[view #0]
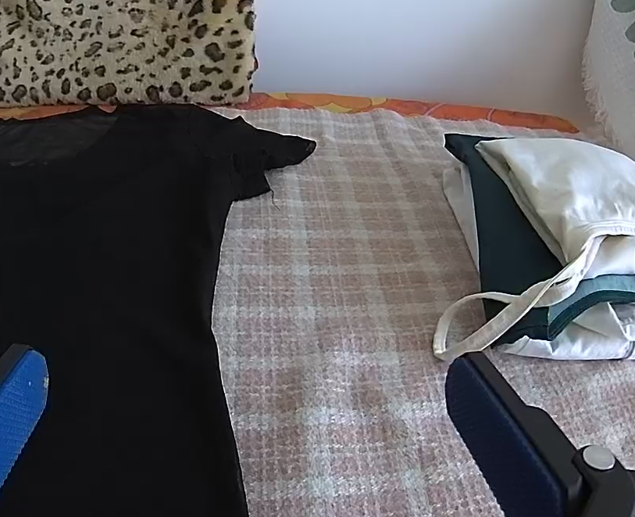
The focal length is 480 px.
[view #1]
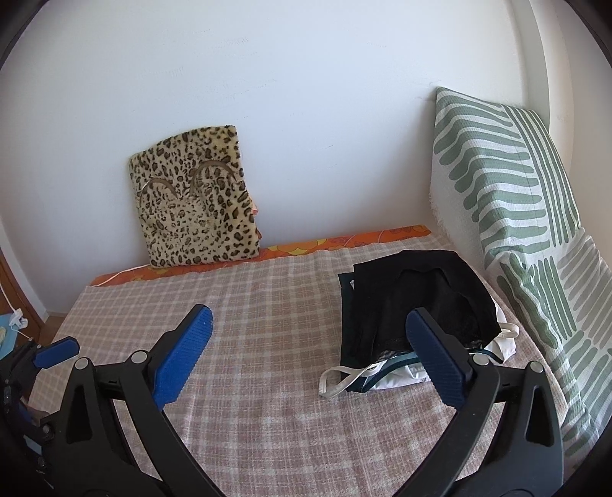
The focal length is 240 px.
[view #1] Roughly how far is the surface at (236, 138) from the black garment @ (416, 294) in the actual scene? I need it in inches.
Approximately 21.9 in
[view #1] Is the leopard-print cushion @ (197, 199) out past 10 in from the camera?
Yes
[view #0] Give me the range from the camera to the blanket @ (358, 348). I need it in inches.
Approximately 12.8 in
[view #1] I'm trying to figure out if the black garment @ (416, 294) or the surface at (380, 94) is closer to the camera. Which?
The black garment @ (416, 294)
